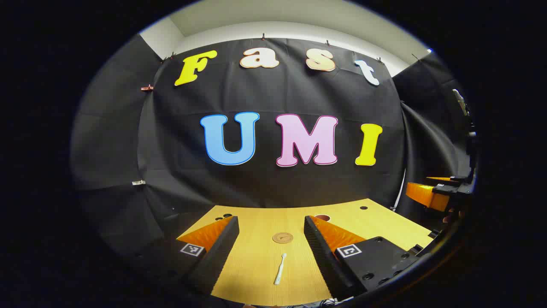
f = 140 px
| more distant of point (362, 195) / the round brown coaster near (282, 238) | point (362, 195) |
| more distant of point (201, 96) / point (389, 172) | point (389, 172) |
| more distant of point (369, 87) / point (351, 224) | point (369, 87) |
